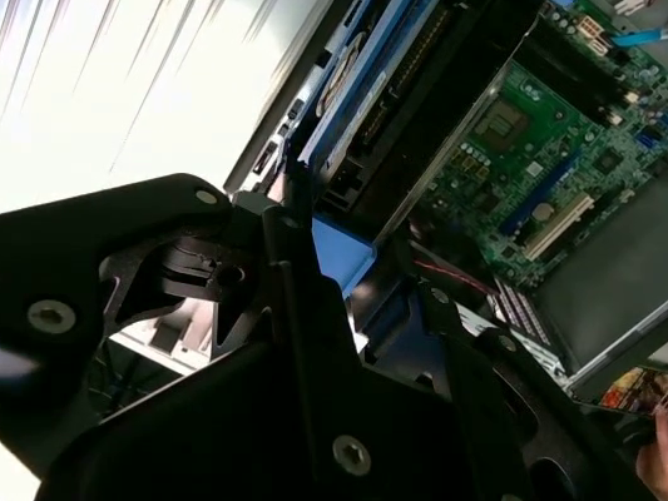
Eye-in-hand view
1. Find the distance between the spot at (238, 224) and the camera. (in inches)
Close to 4.4 inches.
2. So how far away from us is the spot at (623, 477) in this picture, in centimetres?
Roughly 9.5 centimetres.
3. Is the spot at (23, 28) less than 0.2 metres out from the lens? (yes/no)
No.
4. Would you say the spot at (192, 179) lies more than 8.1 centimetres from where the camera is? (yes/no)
Yes.
